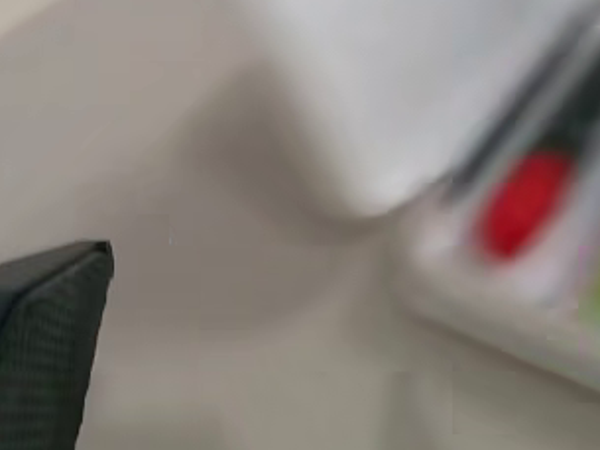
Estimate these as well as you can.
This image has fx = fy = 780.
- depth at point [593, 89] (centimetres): 27.3
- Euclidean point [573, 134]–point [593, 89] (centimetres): 2.8
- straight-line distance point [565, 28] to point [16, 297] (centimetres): 25.3
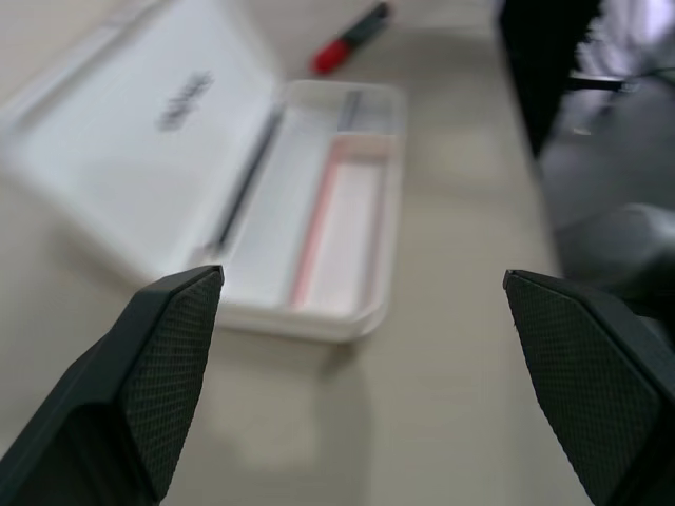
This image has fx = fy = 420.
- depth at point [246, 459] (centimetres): 16.4
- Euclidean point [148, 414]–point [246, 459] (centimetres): 11.6
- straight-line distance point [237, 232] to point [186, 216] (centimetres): 3.0
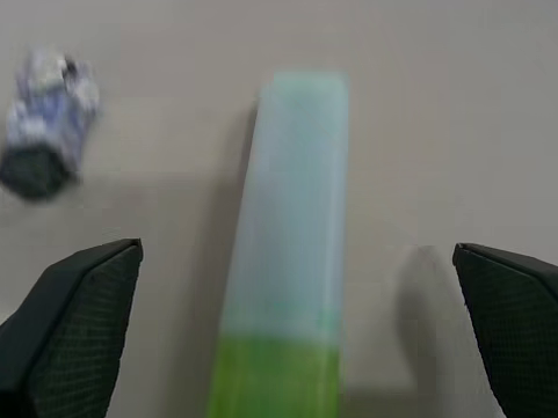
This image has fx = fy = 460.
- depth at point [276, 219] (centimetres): 10.2
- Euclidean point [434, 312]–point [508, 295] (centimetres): 2.8
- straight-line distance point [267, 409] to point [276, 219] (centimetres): 4.0
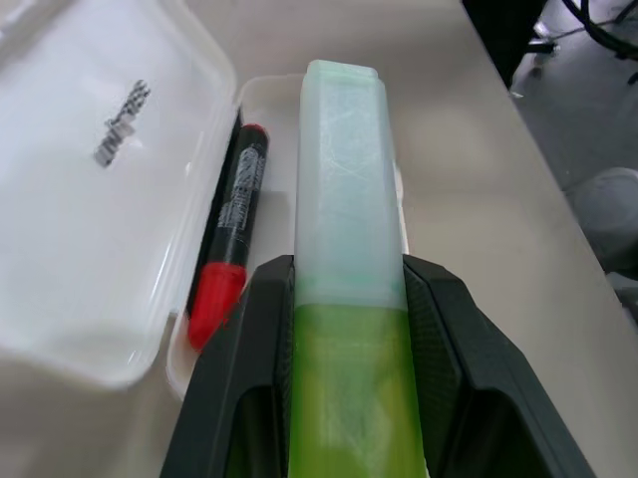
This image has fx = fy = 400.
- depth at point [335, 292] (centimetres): 8.3
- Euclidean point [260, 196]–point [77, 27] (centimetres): 10.8
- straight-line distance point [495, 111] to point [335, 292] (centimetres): 22.3
